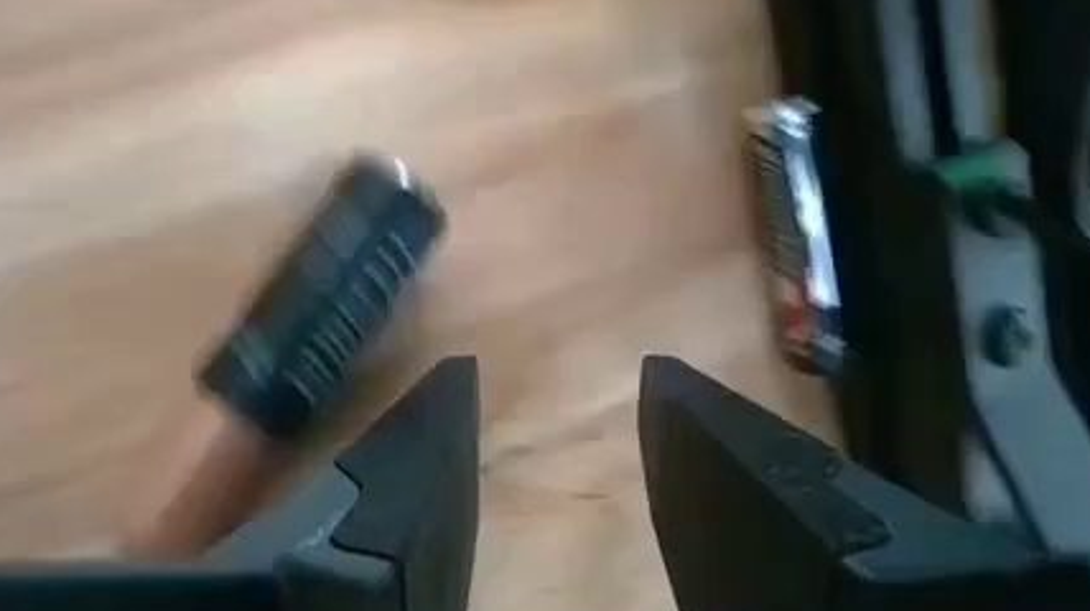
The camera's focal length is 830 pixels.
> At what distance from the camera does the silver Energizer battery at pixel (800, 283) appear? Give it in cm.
approx. 13 cm
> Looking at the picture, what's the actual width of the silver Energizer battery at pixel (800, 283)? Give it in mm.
approx. 11 mm
